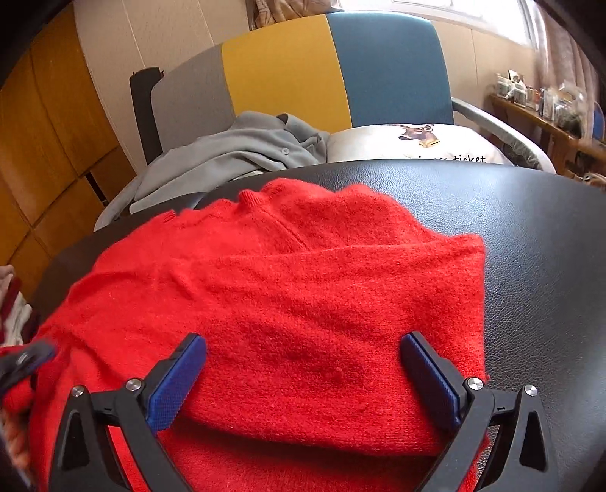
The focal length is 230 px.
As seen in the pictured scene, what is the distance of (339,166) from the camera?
266 mm

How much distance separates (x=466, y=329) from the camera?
3.72 inches

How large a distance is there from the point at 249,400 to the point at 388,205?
6.50 inches

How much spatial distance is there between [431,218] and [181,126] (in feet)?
3.007

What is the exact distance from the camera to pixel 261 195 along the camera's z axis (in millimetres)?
220

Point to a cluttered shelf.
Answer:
[538,98]

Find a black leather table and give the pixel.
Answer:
(538, 227)

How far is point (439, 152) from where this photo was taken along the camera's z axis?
41.2 centimetres

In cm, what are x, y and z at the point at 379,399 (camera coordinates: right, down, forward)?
(3.3, 5.8, 8.5)

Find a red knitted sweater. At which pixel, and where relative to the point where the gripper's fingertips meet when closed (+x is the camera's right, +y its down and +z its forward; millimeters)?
(303, 295), offset (-1, -19, 2)

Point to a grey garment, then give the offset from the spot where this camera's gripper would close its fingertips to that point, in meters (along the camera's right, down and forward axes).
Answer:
[235, 151], offset (-0.171, -0.323, 0.392)

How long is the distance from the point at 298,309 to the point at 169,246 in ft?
0.520

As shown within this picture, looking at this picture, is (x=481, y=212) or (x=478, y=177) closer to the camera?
(x=481, y=212)

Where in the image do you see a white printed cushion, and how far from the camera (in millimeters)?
(417, 144), 434 millimeters

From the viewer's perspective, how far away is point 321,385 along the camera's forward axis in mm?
98

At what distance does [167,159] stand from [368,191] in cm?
72.6

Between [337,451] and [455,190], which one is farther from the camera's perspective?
[455,190]

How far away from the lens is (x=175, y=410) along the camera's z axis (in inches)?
2.78

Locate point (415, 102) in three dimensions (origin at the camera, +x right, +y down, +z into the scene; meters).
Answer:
(0.362, -0.523, 0.545)

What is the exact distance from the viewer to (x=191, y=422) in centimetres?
9.5

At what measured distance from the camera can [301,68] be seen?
1.738ft

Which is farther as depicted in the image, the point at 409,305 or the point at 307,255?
the point at 307,255
